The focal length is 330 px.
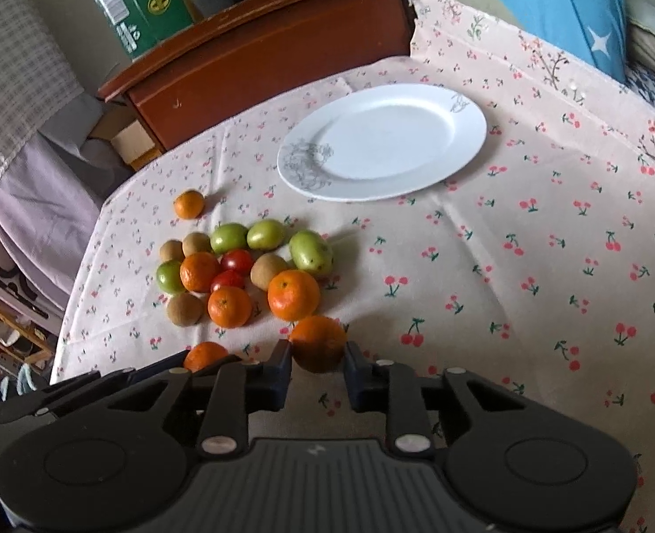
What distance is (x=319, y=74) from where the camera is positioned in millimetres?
434

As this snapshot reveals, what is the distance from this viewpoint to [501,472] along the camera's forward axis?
0.045 m

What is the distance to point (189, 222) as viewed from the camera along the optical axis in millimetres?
329

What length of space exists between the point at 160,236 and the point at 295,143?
0.181 metres

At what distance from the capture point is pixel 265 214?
11.34 inches

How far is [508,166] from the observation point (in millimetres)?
227

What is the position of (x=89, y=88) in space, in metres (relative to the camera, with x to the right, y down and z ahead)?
(-0.662, -0.506, 0.644)

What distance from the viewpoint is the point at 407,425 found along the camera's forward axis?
0.212ft

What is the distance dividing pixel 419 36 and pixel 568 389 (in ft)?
1.533

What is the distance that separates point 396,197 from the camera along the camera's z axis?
0.813 feet

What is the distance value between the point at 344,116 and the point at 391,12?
0.707ft

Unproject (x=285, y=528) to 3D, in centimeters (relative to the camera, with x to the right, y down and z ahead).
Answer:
(-0.6, 3.8, 3.6)

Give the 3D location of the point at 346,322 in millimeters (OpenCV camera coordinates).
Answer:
(12, 34, 196)

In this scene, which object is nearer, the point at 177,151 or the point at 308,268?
the point at 308,268

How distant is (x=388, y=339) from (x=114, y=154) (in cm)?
67.7

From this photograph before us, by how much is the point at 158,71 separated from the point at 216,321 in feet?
1.299

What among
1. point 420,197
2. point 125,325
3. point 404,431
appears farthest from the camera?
point 125,325

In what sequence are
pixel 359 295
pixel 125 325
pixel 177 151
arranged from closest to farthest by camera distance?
1. pixel 359 295
2. pixel 125 325
3. pixel 177 151

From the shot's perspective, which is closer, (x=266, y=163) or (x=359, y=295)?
(x=359, y=295)

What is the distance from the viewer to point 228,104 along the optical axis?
0.441 metres

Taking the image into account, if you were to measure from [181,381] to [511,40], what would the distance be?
35.7 centimetres

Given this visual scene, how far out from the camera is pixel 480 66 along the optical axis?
0.294m

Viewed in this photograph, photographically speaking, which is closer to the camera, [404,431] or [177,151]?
[404,431]
